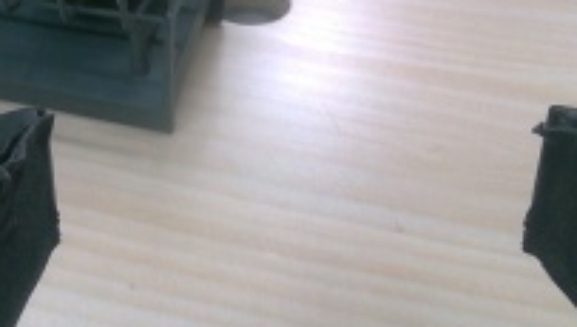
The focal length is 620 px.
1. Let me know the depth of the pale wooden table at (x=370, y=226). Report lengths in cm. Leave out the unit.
24.4
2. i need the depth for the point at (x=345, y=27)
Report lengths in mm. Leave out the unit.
342
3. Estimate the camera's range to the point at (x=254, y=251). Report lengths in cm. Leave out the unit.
23.0
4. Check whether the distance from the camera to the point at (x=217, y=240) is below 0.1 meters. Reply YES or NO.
NO.
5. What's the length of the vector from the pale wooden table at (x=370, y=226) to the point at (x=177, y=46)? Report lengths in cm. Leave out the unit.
11.3
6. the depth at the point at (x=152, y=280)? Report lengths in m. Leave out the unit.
0.217
